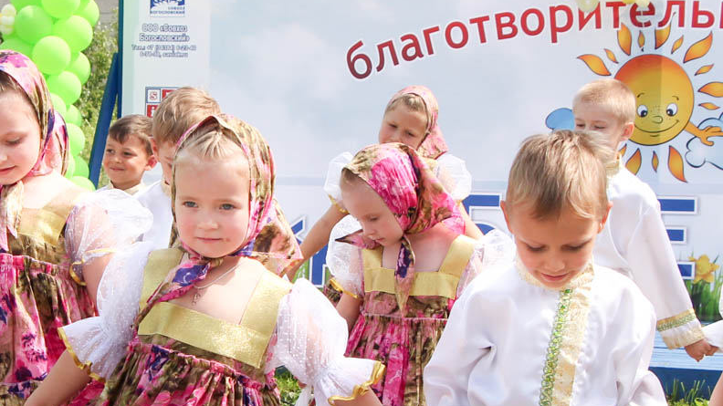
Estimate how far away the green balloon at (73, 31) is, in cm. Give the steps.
Edges: (53, 31), (93, 31)
Actual size ≈ 29.9 cm
Size in the image = 93 - 53 = 40 px
Focal length ≈ 1550 px
Depth = focal length × actual size / size in the image = 1550 × 29.9 / 40 = 1158.6 cm
